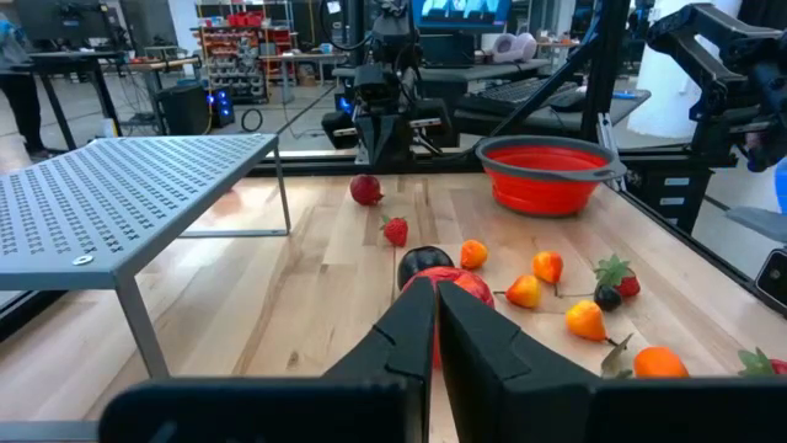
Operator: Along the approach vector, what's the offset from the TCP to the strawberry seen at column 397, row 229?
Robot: That'd be 39.5 cm.
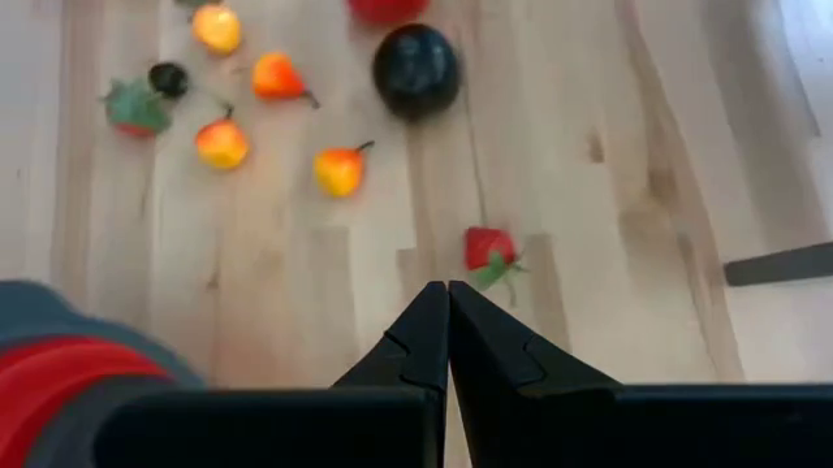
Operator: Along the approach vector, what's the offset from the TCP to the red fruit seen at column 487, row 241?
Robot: That'd be 13.4 cm.
